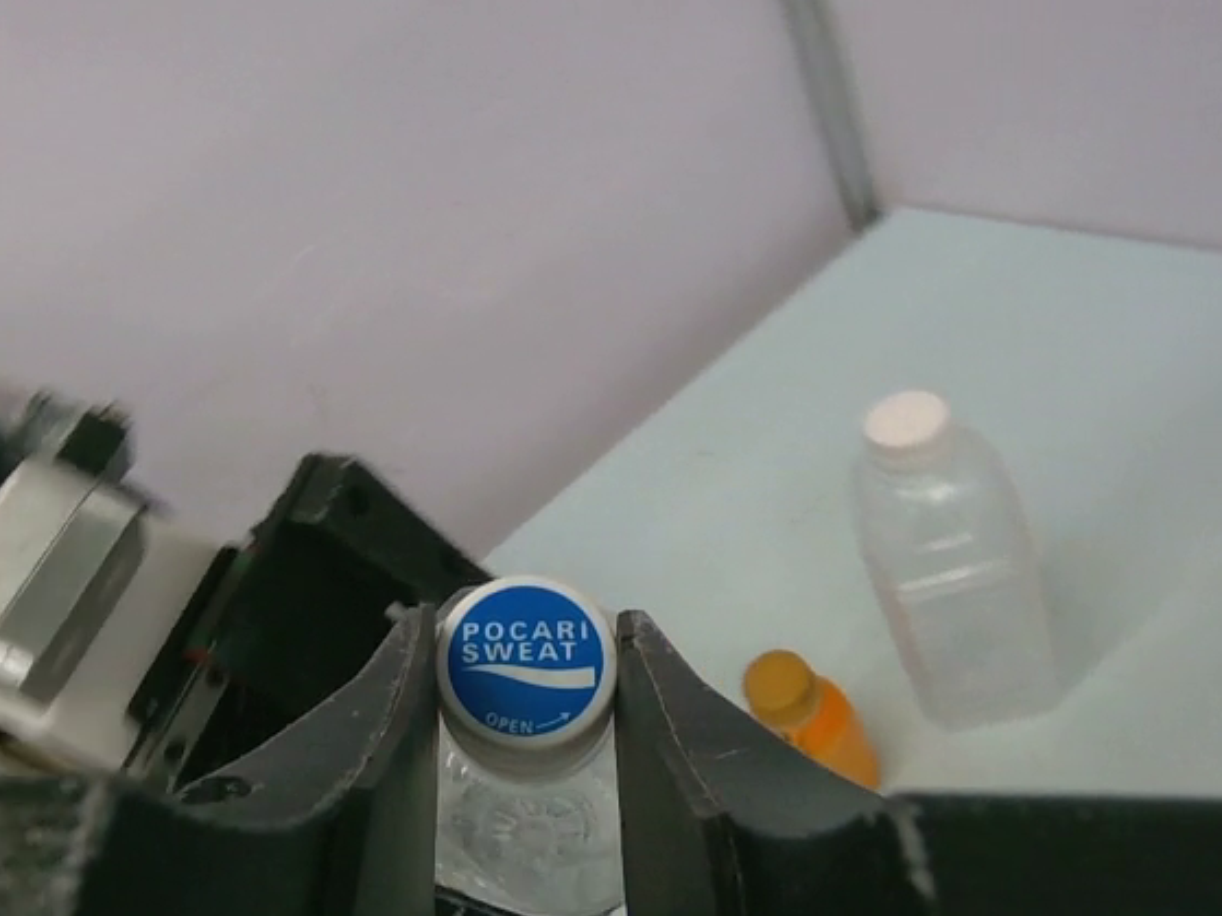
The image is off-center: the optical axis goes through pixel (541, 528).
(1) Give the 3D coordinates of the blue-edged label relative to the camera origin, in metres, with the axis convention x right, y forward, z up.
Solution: (0.002, 0.126, -0.016)
